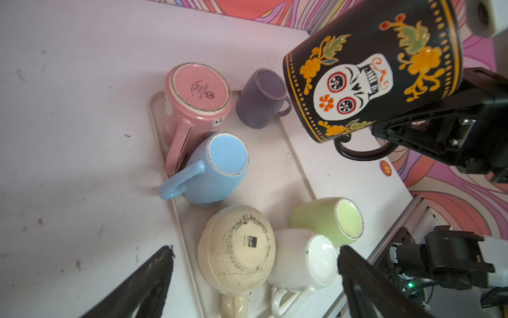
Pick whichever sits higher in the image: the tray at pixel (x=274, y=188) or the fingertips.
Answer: The tray at pixel (x=274, y=188).
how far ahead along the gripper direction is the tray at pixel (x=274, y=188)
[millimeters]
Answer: Roughly 230mm.
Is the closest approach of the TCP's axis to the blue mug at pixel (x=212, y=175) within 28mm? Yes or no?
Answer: No.
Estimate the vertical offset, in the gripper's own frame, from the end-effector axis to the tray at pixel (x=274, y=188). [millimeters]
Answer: 125mm down.
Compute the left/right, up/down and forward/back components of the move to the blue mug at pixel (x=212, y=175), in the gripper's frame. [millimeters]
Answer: 48mm left, 24mm down and 116mm forward.
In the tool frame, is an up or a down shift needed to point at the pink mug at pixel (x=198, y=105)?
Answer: Up.
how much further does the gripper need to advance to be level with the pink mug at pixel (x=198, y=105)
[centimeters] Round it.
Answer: Roughly 16cm.
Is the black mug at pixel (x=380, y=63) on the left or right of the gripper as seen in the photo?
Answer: Right.
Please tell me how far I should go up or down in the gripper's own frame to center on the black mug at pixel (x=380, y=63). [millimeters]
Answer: 86mm up.
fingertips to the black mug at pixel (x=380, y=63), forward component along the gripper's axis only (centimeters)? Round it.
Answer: Roughly 8cm.
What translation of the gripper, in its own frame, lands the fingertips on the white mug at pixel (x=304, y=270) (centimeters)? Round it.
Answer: 6cm right, 12cm down and 7cm forward.
